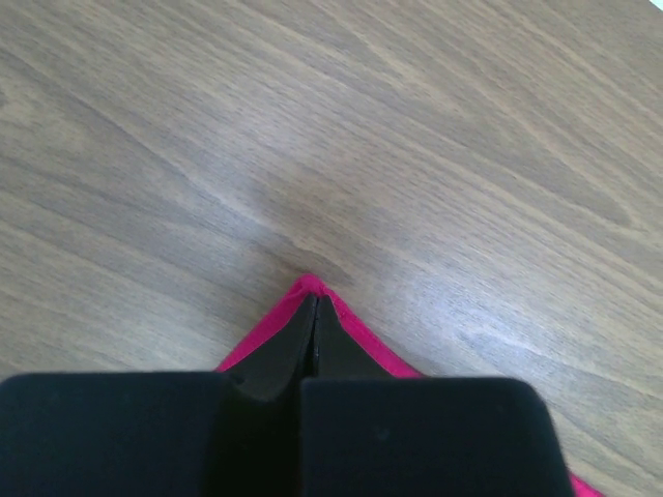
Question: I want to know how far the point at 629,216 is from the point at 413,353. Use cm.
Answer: 10.2 centimeters

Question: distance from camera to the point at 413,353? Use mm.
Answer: 161 millimeters

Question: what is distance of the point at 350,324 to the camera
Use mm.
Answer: 152 millimeters

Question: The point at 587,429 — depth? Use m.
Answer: 0.171 meters

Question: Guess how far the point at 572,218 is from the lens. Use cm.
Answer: 15.9 centimeters

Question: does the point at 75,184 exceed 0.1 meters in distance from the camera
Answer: yes

